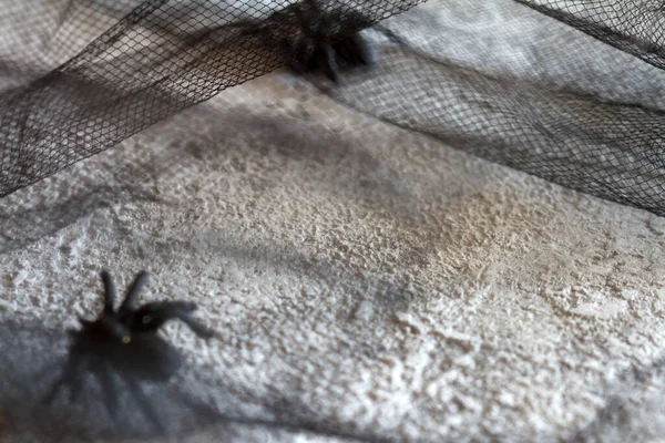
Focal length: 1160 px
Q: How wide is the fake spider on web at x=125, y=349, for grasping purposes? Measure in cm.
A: 4.0 cm.
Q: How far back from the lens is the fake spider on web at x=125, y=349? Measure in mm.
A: 274 mm.
